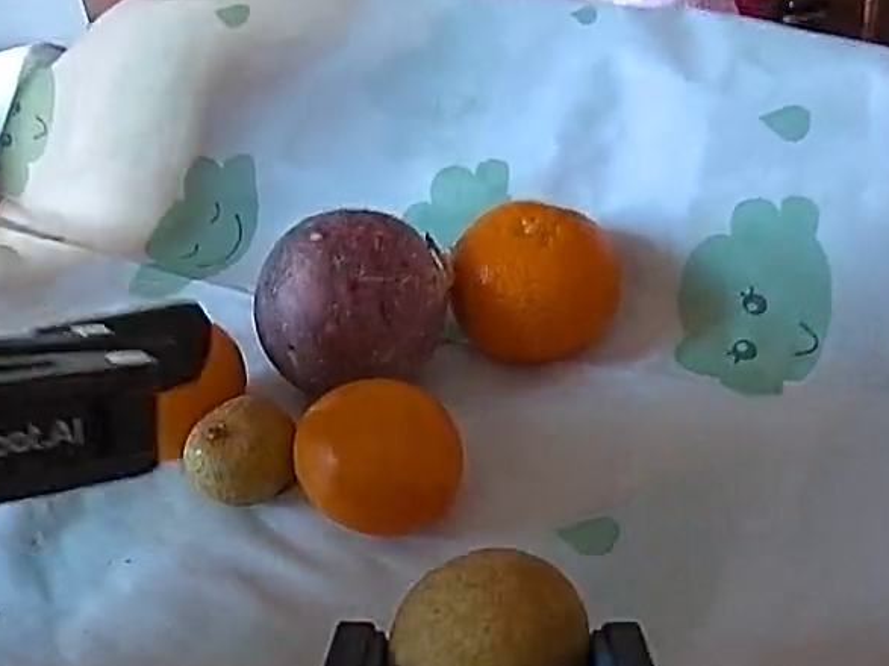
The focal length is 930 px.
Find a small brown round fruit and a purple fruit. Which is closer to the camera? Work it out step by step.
Small brown round fruit: pixel (488, 636), depth ≈ 11.3 cm
Purple fruit: pixel (355, 294), depth ≈ 22.0 cm
Comparison: 11.3 < 22.0
Closer: small brown round fruit
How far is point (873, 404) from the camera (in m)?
0.231
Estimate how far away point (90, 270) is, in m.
0.309
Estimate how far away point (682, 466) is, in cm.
21.7
